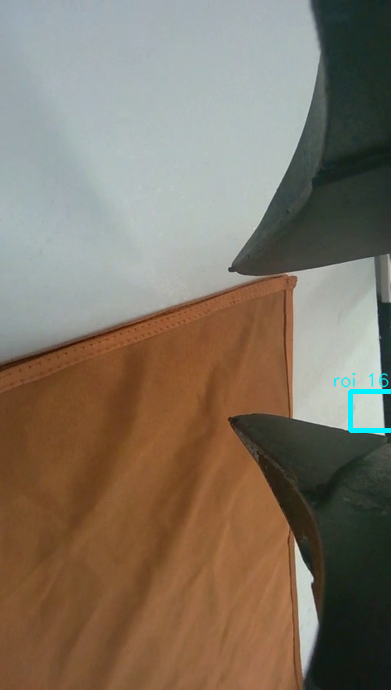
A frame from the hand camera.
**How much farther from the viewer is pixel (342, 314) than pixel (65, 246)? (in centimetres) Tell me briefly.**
The gap is 18.0 centimetres.

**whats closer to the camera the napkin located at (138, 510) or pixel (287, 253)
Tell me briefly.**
It looks like pixel (287, 253) is nearer.

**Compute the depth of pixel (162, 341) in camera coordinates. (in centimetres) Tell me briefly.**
17.7 centimetres or so.

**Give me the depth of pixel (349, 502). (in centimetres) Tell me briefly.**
Approximately 6.6 centimetres.

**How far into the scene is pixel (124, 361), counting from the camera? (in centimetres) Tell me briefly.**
I'd estimate 16.4 centimetres.

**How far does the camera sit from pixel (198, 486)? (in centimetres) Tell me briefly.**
It's 21.6 centimetres away.

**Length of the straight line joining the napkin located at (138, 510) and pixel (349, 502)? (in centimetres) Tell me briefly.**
roughly 14.6 centimetres

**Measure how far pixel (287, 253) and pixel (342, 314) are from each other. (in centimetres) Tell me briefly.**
Just about 23.1 centimetres.

